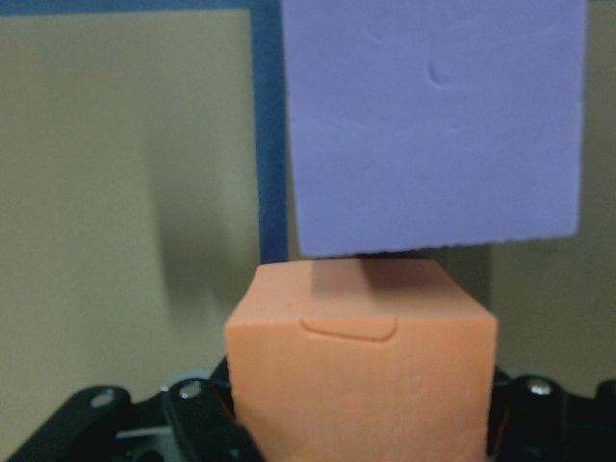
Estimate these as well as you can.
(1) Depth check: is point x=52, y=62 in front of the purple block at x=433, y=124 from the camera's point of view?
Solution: no
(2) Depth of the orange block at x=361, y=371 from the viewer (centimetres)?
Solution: 10.4 cm
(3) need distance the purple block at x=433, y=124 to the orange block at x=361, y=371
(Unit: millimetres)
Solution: 57 mm
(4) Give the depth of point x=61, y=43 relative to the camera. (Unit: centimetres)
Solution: 14.8 cm
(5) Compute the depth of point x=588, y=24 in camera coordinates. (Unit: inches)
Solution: 5.6 in
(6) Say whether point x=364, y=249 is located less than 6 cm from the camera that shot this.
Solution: no
